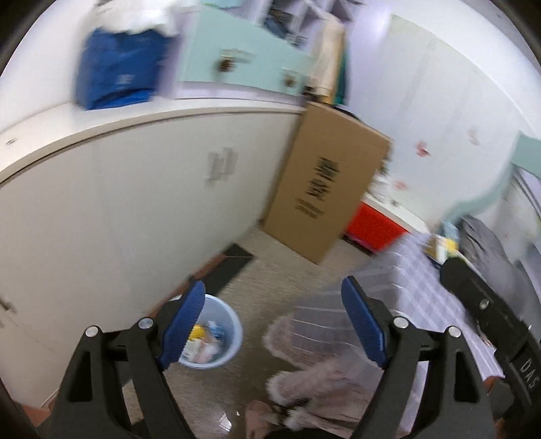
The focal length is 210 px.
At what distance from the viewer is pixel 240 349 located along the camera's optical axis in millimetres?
738

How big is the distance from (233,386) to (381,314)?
0.80 m

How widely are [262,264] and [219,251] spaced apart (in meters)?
0.25

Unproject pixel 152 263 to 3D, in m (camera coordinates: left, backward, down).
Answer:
(0.376, -0.572, 0.118)

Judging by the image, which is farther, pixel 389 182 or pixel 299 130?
pixel 389 182

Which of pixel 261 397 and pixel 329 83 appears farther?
pixel 329 83

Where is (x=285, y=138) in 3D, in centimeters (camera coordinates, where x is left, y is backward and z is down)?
(-6.4, -92.9, -41.5)

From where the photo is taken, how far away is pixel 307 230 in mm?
1164

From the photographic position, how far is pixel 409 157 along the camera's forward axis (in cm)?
125.8

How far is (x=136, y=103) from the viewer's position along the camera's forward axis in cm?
35.9

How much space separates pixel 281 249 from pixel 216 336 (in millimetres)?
680

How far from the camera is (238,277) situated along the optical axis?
1012 mm

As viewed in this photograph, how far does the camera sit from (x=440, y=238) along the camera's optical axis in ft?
1.03

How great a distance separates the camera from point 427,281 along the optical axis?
28.1 cm

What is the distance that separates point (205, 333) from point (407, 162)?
65.71 inches

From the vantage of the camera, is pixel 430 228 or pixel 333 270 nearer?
pixel 333 270

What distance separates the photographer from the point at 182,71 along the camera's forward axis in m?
0.39

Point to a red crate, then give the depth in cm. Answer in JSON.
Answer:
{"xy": [375, 227], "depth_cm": 131.4}
